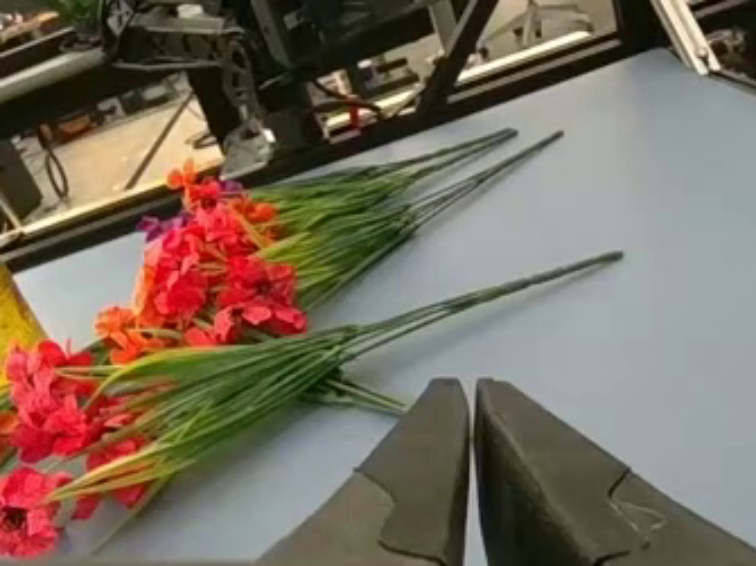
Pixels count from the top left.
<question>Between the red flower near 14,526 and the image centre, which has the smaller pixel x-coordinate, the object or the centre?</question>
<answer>the object</answer>
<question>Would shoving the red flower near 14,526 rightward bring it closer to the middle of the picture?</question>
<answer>yes</answer>
